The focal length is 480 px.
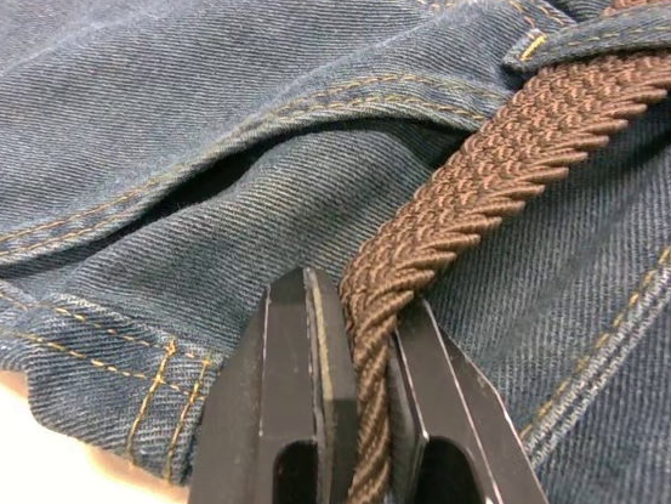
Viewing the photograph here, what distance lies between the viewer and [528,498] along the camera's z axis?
54 millimetres

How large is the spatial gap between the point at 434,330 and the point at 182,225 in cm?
5.3

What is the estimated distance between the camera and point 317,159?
0.310ft

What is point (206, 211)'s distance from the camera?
0.307 feet

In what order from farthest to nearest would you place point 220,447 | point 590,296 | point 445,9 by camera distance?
point 445,9 → point 590,296 → point 220,447

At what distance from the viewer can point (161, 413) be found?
83 millimetres

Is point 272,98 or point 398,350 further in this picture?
point 272,98

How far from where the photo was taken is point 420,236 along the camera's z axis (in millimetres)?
82

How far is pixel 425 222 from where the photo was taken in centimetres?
8.4

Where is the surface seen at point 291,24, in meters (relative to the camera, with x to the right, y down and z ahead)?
(-0.010, -0.054, 0.114)

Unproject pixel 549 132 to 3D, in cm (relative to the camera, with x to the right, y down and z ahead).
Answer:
(3.8, -2.1, 8.6)

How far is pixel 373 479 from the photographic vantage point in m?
0.067

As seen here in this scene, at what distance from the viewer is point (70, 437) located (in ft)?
0.285

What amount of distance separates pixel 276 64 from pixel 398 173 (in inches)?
1.66

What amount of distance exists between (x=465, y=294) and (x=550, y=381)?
2.1 centimetres

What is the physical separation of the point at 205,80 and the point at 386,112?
4.8 centimetres

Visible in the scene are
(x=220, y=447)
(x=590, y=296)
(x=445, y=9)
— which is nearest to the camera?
(x=220, y=447)

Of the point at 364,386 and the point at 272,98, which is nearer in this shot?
the point at 364,386

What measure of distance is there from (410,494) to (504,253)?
1.89 inches

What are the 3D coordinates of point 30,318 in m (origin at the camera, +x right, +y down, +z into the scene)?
(-0.060, 0.013, 0.090)

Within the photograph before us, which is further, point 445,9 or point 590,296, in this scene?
point 445,9

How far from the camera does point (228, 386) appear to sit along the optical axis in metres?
0.063

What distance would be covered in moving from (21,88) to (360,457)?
0.121m
